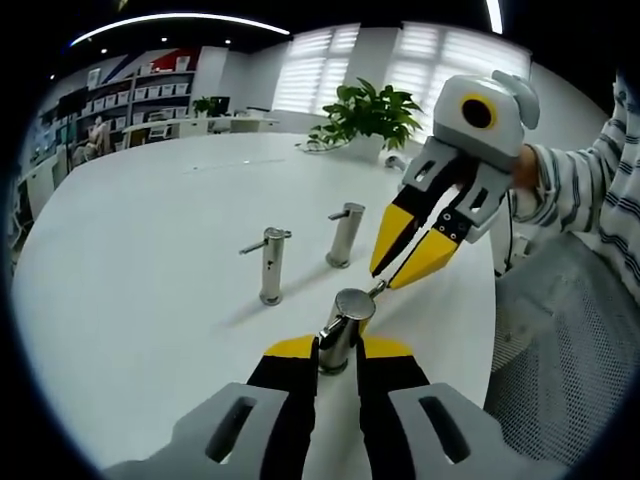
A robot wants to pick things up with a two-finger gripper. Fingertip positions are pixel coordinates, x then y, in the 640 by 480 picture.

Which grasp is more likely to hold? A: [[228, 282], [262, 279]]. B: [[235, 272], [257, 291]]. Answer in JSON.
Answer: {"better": "B", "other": "finger_hits_object"}

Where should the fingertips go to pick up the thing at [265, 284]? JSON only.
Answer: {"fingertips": [[255, 259], [289, 277]]}

